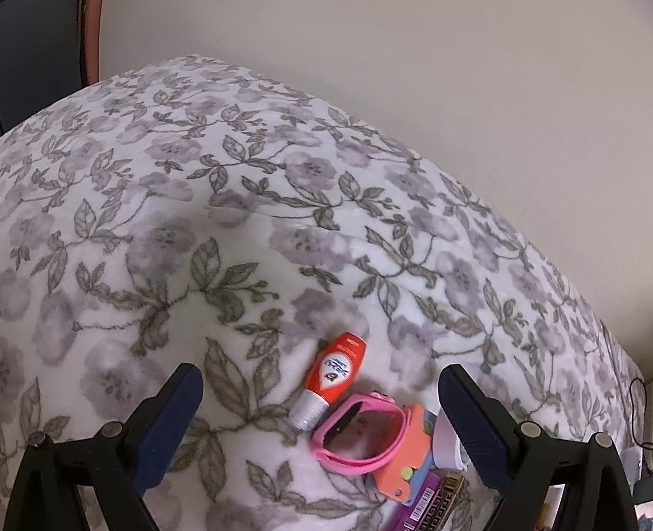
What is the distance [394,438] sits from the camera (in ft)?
0.532

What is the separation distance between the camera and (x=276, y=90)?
46.1 cm

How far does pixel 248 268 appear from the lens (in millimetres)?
238

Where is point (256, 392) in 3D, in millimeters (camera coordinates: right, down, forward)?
(-47, 85, 184)

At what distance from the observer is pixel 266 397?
7.24 inches

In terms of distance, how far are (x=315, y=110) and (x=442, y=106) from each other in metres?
0.200

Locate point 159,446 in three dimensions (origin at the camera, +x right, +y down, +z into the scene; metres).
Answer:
(-0.048, 0.052, 0.065)

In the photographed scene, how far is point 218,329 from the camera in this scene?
0.203m

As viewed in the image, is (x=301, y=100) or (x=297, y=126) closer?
(x=297, y=126)

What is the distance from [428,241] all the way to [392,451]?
0.742 feet

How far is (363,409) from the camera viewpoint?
7.44 inches

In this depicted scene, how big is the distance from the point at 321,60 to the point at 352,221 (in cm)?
34.8

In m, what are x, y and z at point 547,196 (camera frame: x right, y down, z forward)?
(0.339, -0.111, 0.360)

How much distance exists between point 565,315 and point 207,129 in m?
0.558

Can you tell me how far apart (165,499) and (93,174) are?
0.327 meters

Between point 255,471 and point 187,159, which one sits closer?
point 255,471

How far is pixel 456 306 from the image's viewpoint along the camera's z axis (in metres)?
0.276

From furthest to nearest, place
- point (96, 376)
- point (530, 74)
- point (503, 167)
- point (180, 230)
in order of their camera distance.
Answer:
1. point (503, 167)
2. point (530, 74)
3. point (180, 230)
4. point (96, 376)

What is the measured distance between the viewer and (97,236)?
0.702 feet

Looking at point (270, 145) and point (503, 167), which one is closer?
point (270, 145)

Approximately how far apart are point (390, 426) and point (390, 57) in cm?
48.6

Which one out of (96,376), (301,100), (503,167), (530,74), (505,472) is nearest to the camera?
(505,472)

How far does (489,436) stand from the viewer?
67 mm
